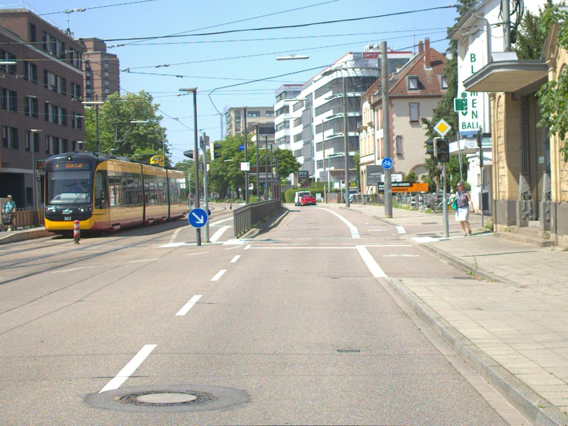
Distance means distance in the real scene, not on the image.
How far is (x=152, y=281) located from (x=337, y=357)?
1043 centimetres

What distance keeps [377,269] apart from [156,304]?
865 cm

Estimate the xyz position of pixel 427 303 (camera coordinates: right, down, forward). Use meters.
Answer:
(1.90, 1.20, 16.13)

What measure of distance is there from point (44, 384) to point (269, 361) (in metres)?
2.26

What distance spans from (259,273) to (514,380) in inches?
559

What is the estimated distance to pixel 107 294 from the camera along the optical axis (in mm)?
19344

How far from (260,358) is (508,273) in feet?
38.1

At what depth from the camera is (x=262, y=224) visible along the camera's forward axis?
46.5 meters

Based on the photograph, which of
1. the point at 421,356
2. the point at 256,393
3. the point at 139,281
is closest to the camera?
the point at 256,393

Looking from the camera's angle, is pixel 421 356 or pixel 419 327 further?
pixel 419 327

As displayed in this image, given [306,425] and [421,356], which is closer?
[306,425]

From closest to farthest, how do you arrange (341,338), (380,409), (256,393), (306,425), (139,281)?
(306,425)
(380,409)
(256,393)
(341,338)
(139,281)

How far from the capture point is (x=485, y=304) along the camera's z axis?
16.0 meters

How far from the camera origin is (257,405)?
9.02m

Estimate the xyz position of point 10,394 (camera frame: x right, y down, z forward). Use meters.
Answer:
(-2.16, 1.42, 9.62)

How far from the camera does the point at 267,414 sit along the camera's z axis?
858 cm

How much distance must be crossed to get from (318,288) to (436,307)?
4.47m

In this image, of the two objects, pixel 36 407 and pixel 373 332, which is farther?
pixel 373 332

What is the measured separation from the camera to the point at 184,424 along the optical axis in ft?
27.1

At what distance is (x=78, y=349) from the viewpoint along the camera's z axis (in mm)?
12356

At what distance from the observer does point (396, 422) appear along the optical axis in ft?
27.1

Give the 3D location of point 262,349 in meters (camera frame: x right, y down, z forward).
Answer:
(-0.22, 1.34, 12.03)

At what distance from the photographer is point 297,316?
15.5 meters
